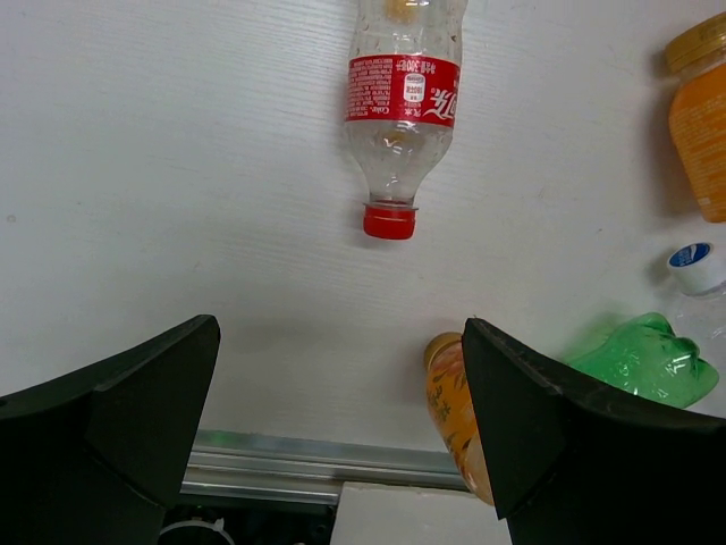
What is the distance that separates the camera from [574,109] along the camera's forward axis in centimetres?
28.8

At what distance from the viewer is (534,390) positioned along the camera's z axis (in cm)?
9.0

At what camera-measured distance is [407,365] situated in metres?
0.32

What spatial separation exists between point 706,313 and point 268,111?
35.0 cm

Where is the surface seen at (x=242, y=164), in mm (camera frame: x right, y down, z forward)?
(-69, -69, 272)

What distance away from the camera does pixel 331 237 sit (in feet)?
0.95

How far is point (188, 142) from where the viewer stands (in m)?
0.27

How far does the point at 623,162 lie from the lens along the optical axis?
0.30 meters

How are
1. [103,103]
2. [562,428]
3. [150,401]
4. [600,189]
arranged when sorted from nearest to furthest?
1. [562,428]
2. [150,401]
3. [103,103]
4. [600,189]

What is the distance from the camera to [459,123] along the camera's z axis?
281 millimetres

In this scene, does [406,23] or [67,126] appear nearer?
[406,23]

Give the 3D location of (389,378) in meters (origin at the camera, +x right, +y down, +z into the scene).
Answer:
(0.025, 0.072, 0.317)

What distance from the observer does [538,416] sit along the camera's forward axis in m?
0.09

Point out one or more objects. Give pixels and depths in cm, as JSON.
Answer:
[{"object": "red-label bottle", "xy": [403, 105], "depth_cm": 21.7}, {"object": "orange bottle", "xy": [458, 403], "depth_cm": 22.3}]

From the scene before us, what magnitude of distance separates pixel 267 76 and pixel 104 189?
118mm

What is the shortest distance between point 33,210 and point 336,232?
0.599 ft

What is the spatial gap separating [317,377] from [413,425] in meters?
0.08

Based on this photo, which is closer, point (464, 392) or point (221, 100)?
point (464, 392)
